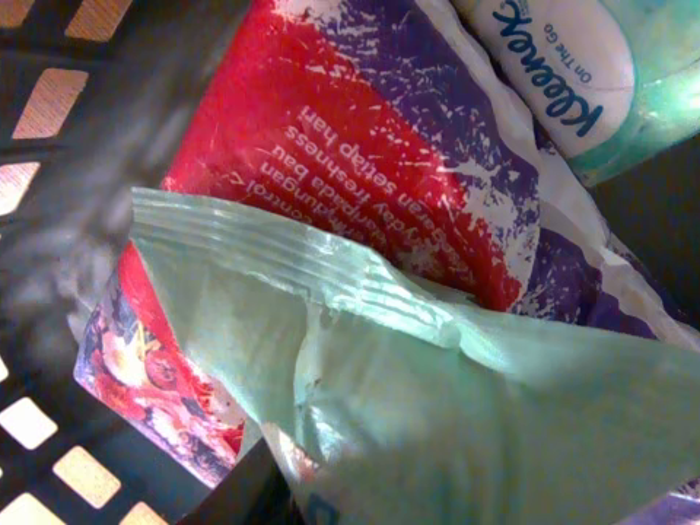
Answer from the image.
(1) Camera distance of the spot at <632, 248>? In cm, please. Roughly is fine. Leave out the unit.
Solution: 12
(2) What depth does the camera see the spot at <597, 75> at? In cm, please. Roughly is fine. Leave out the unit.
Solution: 8
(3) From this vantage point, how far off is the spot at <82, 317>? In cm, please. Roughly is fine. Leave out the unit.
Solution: 20
